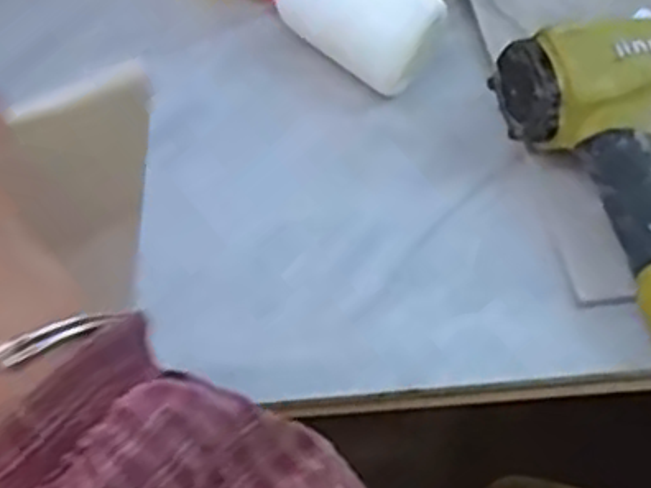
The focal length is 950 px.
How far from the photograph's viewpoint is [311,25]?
0.614 m

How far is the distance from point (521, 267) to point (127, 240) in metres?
0.267

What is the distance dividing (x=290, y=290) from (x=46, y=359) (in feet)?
1.034

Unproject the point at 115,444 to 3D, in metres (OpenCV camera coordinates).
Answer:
(-0.052, 0.050, 0.232)

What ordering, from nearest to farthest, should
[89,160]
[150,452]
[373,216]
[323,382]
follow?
[150,452] < [89,160] < [323,382] < [373,216]

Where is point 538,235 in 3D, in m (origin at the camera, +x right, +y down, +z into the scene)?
(0.121, -0.005, 0.588)

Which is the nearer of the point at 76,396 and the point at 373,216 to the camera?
the point at 76,396

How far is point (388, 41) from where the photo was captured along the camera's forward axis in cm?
59.7

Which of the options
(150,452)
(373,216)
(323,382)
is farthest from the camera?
(373,216)

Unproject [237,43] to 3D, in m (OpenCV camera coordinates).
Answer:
(-0.060, -0.135, 0.640)

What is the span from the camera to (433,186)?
0.606m

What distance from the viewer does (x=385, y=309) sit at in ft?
1.818

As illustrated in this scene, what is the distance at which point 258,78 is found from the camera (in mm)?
630

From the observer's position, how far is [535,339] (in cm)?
55.2

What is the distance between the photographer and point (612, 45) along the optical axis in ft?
1.886

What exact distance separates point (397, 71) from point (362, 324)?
0.539 ft

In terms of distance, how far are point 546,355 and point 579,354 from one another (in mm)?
18

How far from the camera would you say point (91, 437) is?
236mm

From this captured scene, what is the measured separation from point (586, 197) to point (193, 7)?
0.924 ft

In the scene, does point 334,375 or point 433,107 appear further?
point 433,107

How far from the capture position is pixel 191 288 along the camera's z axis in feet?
1.820

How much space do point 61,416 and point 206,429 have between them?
0.038 m
